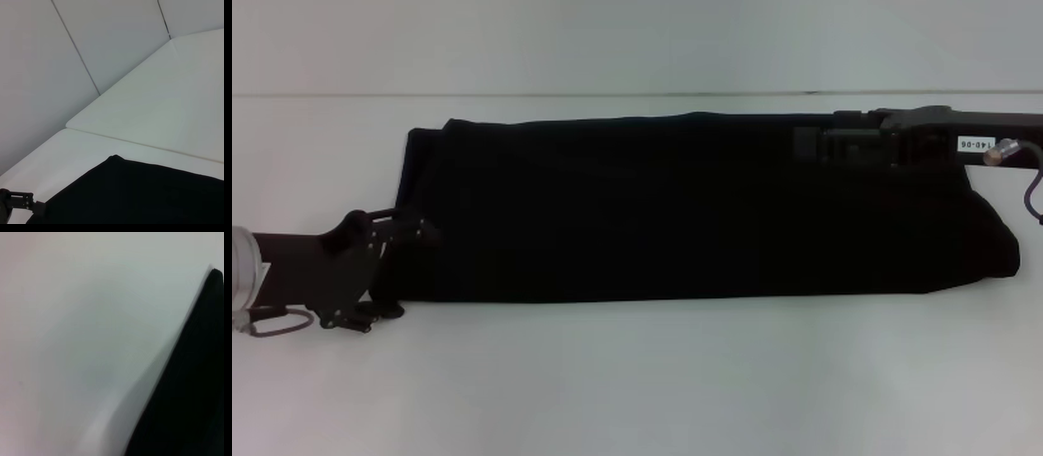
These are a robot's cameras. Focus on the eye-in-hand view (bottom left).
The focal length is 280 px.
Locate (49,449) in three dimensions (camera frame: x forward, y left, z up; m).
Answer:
(0.144, 0.031, -0.053)

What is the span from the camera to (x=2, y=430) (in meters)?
0.127

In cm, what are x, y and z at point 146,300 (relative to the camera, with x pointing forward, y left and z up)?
(20.1, -2.4, 3.1)

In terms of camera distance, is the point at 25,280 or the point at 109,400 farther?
the point at 109,400

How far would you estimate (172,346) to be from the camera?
0.224 metres

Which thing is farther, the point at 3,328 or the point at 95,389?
the point at 95,389

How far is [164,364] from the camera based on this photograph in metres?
0.216

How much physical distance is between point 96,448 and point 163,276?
0.133 meters

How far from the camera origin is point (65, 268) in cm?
15.2

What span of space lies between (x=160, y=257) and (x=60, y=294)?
9.8 centimetres

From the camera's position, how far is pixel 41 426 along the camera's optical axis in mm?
141

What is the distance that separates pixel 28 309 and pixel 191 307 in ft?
0.504

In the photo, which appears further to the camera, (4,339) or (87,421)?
(87,421)

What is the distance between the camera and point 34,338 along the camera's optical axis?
13.8cm

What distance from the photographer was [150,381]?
0.203 metres

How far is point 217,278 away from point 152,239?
0.302 feet

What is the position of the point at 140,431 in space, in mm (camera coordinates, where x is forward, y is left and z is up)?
(192, -19, -60)

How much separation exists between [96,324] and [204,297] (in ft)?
0.428

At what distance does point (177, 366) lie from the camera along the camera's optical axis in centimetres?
22.3

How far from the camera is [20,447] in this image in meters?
0.133

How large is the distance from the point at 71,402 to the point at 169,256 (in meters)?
0.138
